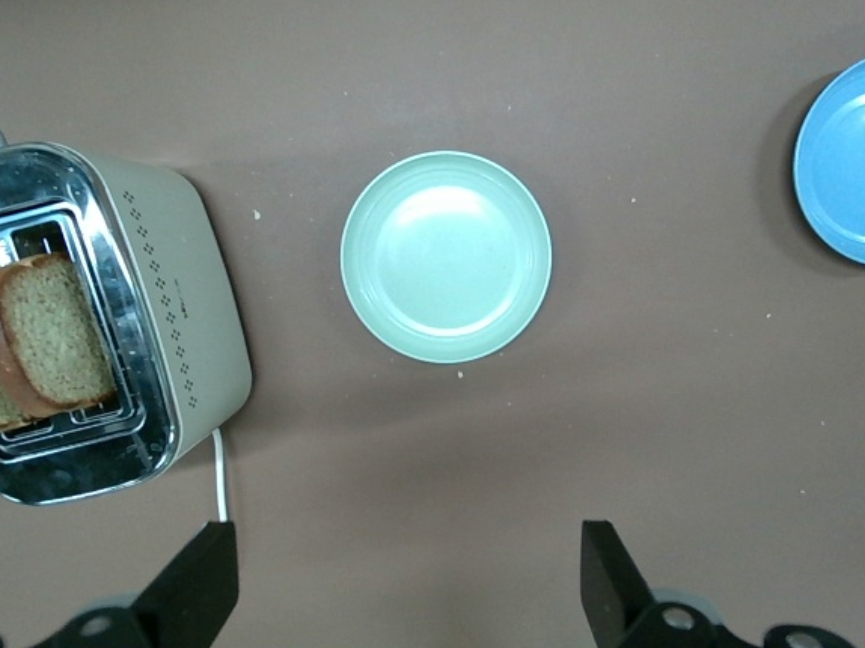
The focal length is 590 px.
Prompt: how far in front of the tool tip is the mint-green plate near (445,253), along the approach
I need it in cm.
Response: 40.7 centimeters.

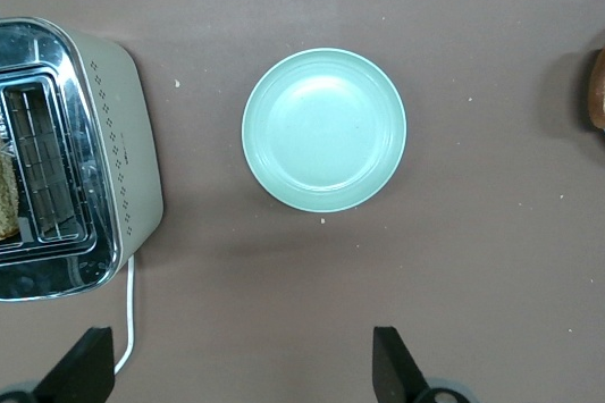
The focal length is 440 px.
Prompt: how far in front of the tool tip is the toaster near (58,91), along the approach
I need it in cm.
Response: 21.3 centimeters.

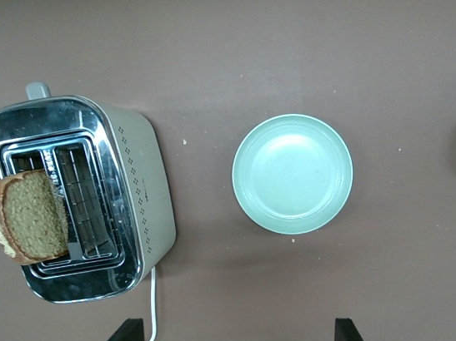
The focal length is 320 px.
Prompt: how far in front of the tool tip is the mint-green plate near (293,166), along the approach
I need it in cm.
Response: 39.0 centimeters.

